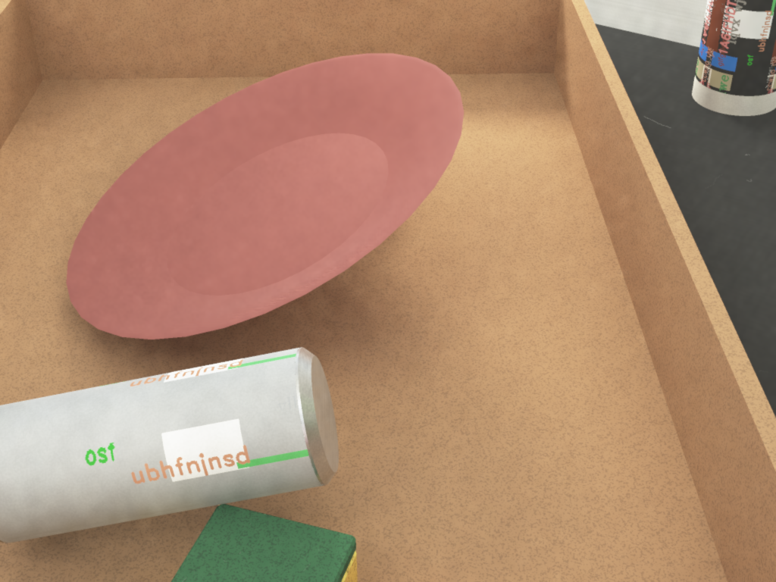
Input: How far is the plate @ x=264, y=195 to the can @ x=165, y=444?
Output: 22.9 cm
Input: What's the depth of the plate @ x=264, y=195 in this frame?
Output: 58.4 cm
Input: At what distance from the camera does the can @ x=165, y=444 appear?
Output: 38.2 cm
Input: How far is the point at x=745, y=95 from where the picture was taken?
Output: 73.1 cm
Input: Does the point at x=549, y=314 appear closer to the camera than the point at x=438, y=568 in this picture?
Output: no
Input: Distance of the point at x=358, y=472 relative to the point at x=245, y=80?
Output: 41.8 cm
